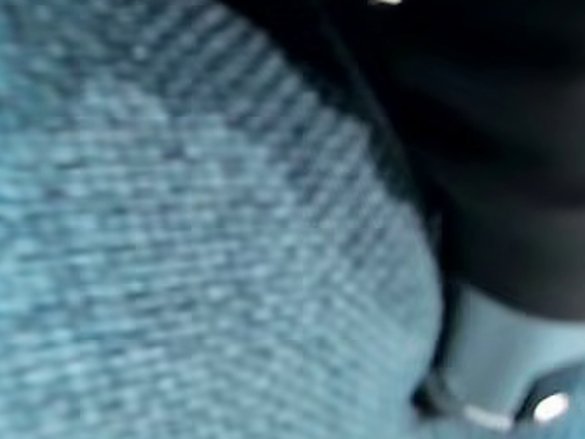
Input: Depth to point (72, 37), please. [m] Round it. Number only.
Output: 0.07
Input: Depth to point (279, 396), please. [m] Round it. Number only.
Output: 0.07
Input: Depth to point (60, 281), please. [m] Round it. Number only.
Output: 0.06
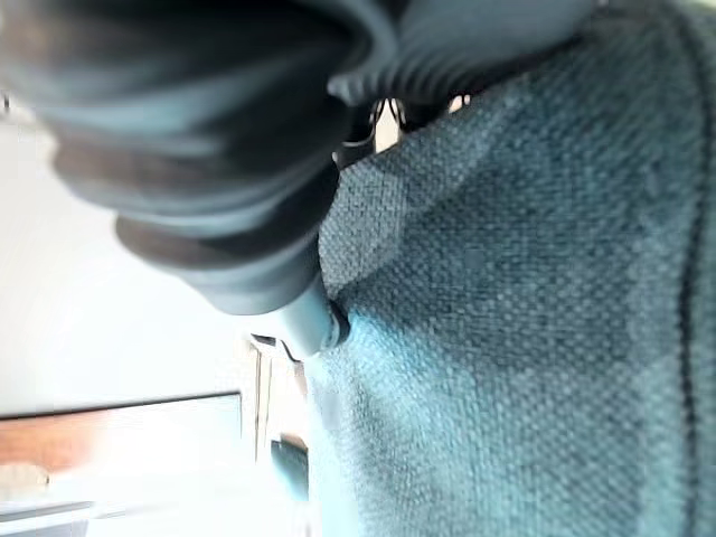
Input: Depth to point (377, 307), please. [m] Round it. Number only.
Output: 0.10
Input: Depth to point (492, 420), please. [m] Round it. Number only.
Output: 0.10
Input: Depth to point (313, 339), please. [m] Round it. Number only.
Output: 0.10
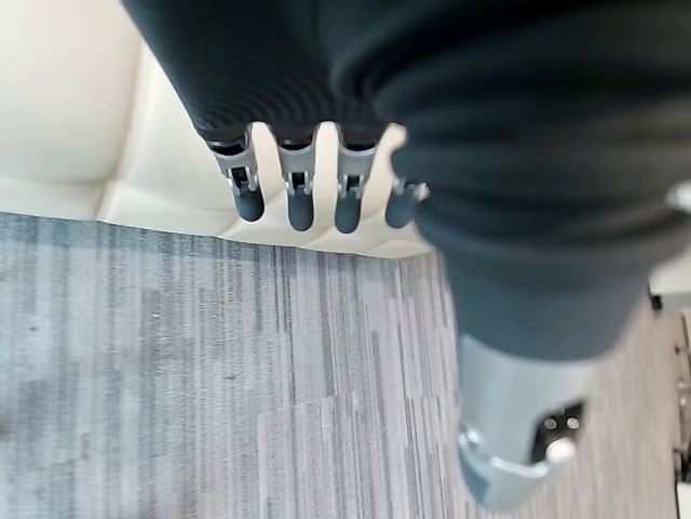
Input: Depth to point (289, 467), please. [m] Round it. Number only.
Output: 0.71
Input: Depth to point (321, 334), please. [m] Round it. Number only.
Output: 0.80
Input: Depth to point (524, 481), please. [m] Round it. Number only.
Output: 0.09
